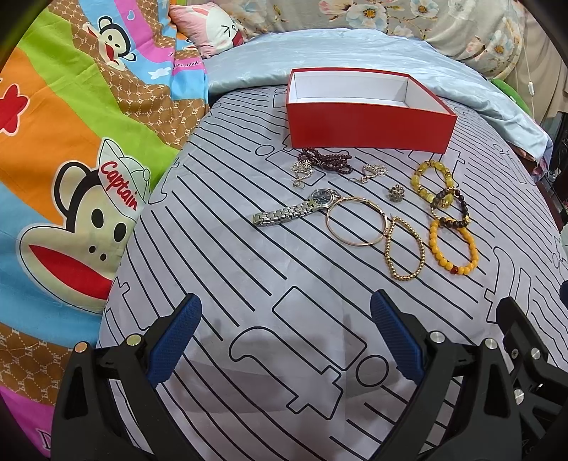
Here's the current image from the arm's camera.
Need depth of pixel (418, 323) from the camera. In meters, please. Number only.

0.075

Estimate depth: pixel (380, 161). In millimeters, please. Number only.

244

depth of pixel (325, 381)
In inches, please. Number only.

5.1

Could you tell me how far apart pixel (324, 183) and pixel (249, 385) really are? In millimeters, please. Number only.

210

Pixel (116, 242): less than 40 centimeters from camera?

yes

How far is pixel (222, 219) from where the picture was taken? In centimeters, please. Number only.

22.4

